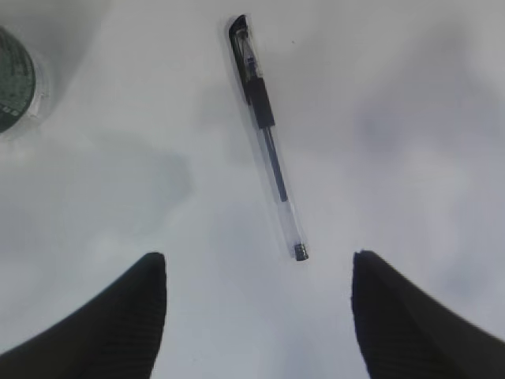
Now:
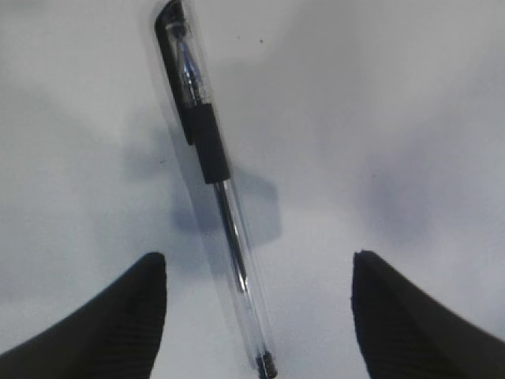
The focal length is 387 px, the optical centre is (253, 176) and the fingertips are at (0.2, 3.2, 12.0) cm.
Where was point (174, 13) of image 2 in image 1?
[241, 24]
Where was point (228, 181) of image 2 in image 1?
[273, 127]
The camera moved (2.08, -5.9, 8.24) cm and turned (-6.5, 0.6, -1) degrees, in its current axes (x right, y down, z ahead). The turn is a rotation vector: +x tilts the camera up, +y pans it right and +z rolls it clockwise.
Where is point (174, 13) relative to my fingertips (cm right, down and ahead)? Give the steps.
Match in image 1: (241, 24)
Lens distortion: small
Corrected for the turn = (241, 24) rotated by (6.5, -0.6, 1) degrees = (239, -30)
Disparity in x = 239 - 174 = 65 px
Pixels from centre = 239 - 253 = -14 px
Depth = (focal length × move right - pixels from centre × move ahead) / disparity = (387 × 2.08 - (-14) × 8.24) / 65 = (804.96 - (-115.36)) / 65 = 920.32 / 65 = 14.2 cm
Right of the camera = (x - centre x) × depth / focal length = (174 - 253) × 14.2 / 387 = -2.9 cm
Down from the camera = (y - centre y) × depth / focal length = (13 - 176) × 14.2 / 387 = -6.0 cm
From the fingertips = (right, down, depth) - fingertips = (-2.9, -6.0, 14.2) - (0.2, 3.2, 12.0) = (-3.1, -9.2, 2.2) cm
Would the fingertips close on that exact spot? no
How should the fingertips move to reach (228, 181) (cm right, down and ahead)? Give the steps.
Match in image 1: (273, 127)
Lens distortion: small
Corrected for the turn = (273, 127) rotated by (6.5, -0.6, 1) degrees = (271, 82)
Disparity in y = 82 - 181 = -99 px
Pixels from centre = 82 - 176 = -94 px
Depth = (focal length × move down - pixels from centre × move ahead) / disparity = (387 × (-5.9) - (-94) × 8.24) / (-99) = (-2283.3 - (-774.56)) / (-99) = -1508.74 / (-99) = 15.2 cm
Right of the camera = (x - centre x) × depth / focal length = (228 - 253) × 15.2 / 387 = -1.0 cm
Down from the camera = (y - centre y) × depth / focal length = (181 - 176) × 15.2 / 387 = 0.2 cm
From the fingertips = (right, down, depth) - fingertips = (-1.0, 0.2, 15.2) - (0.2, 3.2, 12.0) = (-1.2, -3.0, 3.2) cm
Would the fingertips close on that exact spot? no
